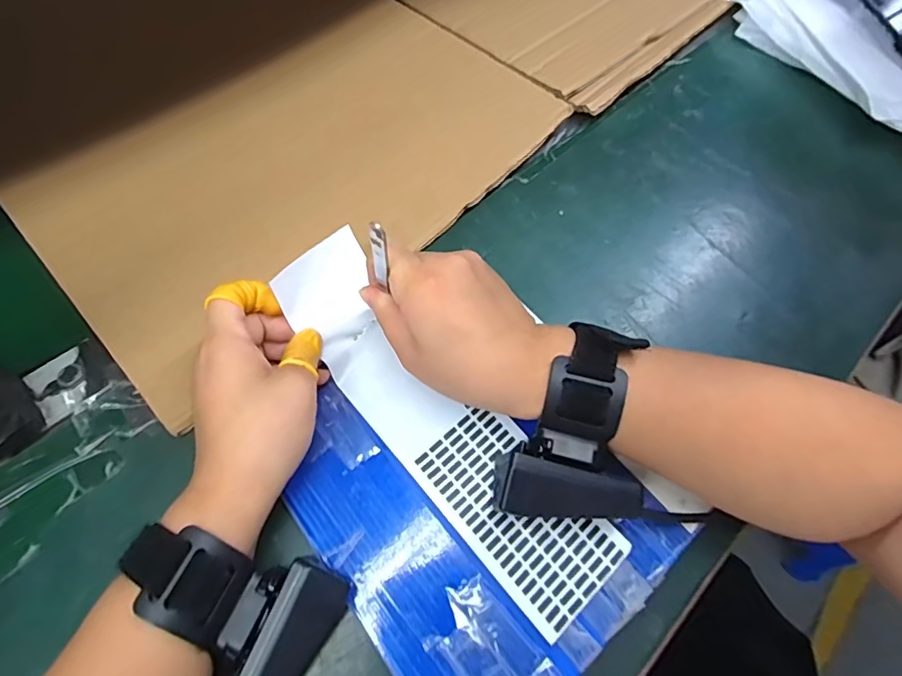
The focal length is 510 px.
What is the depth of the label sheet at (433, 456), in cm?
29.6
